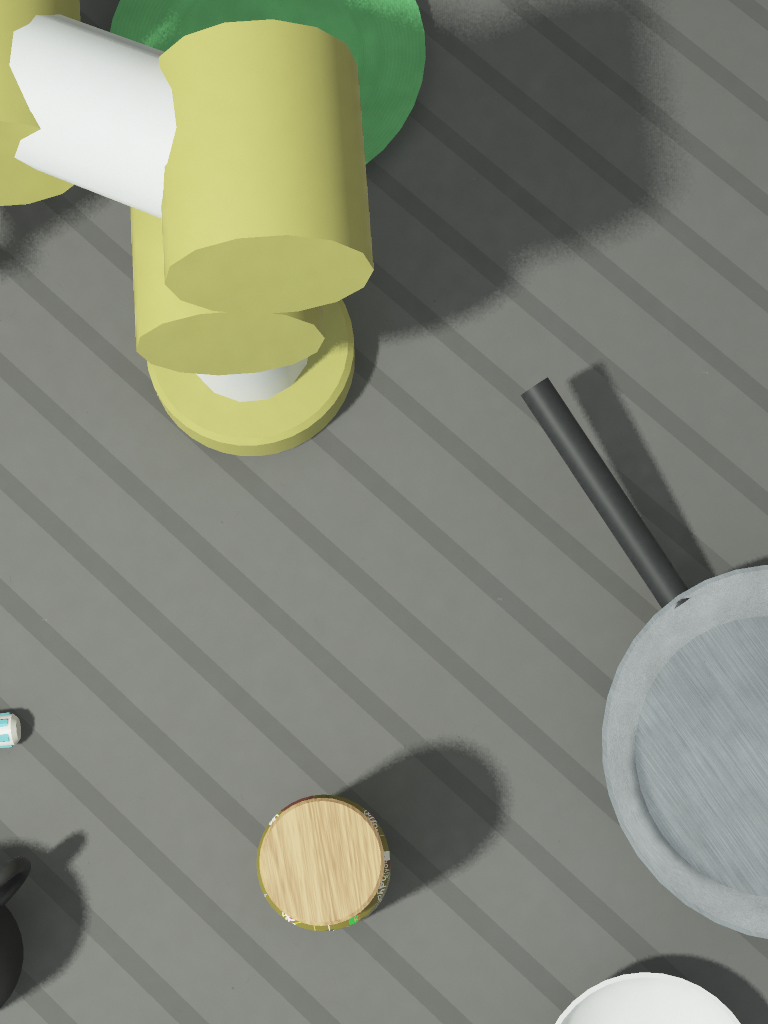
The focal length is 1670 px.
Query: What's the range from the camera to the surface at x=69, y=99 in cm?
Result: 87.6cm
Query: If I'm looking through this camera, how far away is the jar located at x=323, y=863 in cm?
Result: 96.4cm
Query: Quick one: the surface at x=296, y=817 or the surface at x=623, y=27, which is farther out from the camera?
Result: The surface at x=623, y=27
Query: So is the surface at x=616, y=507 further from the camera than 48cm, would you say? Answer yes or no.
Result: Yes
Query: How far is the surface at x=720, y=646 from me, looking through this camera in cm?
Result: 112.3cm
Query: I'm wondering how far the jar located at x=323, y=863 is from the surface at x=296, y=817. (in cm)
Result: 3.1cm
Query: i need the depth for the surface at x=527, y=891
(in cm)
Result: 109.1cm
